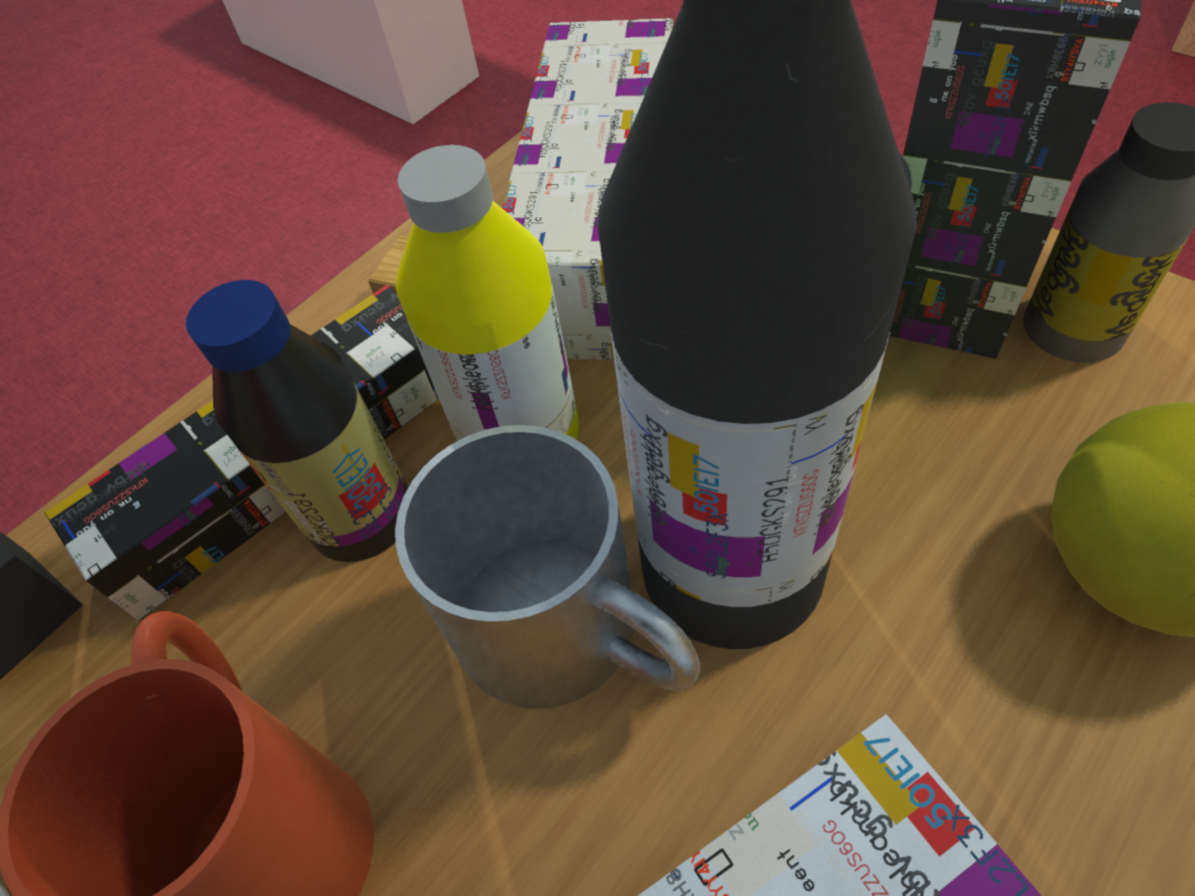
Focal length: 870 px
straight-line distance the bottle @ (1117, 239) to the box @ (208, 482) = 38 centimetres
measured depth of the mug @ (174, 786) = 30 centimetres
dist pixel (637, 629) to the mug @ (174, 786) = 17 centimetres
